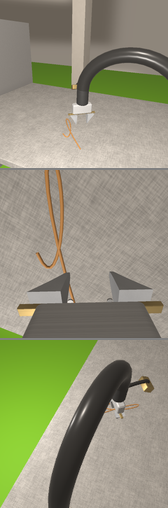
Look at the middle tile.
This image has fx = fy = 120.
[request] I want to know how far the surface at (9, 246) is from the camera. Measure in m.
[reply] 0.213
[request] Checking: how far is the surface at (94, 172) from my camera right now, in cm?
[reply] 16.5
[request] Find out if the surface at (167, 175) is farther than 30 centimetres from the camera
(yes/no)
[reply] no
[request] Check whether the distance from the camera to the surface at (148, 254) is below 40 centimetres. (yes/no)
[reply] yes
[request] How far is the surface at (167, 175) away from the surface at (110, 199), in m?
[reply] 0.080
